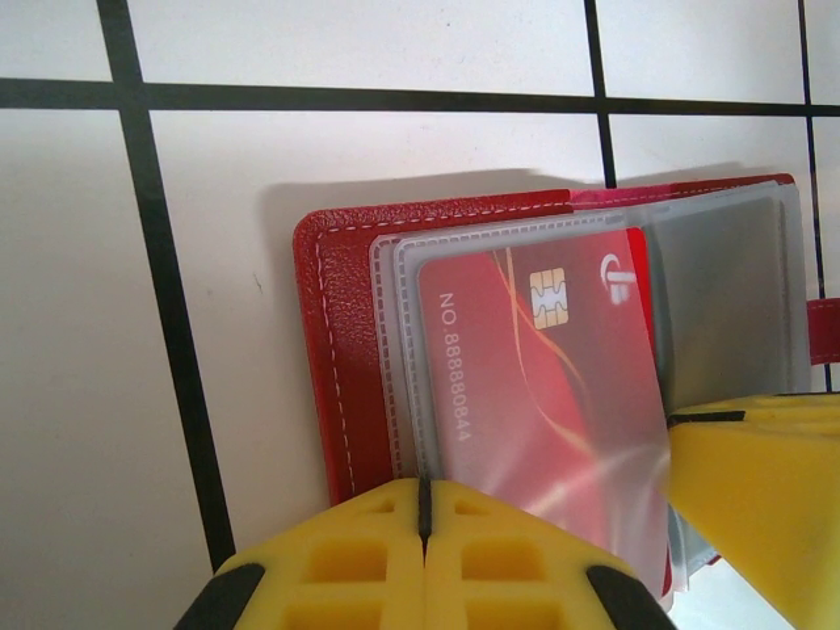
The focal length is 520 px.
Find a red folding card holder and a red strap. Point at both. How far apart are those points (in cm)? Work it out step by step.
Red folding card holder: at (334, 239), depth ≈ 8.3 cm
Red strap: at (823, 311), depth ≈ 16.2 cm
Offset in the image plane ≈ 14.1 cm
Depth offset = 16.2 - 8.3 = 7.9 cm
Distance = sqrt(offset in the image plane^2 + depth offset^2) = sqrt(14.1^2 + 7.9^2) = 16.2 cm
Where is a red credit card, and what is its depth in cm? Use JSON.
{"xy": [549, 419], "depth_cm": 9.7}
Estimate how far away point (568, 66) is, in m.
0.118
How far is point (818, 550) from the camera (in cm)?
8.1
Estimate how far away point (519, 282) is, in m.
0.093
